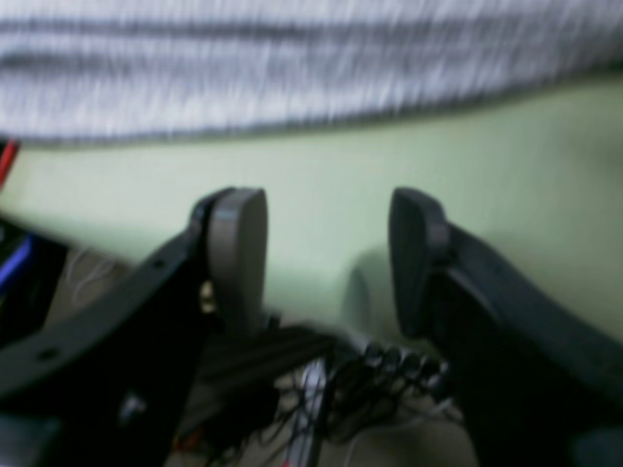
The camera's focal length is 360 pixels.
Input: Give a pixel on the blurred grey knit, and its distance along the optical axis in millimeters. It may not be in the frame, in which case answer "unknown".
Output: x=298, y=65, 213 mm
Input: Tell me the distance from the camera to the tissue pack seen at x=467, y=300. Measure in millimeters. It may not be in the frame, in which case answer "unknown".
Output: unknown
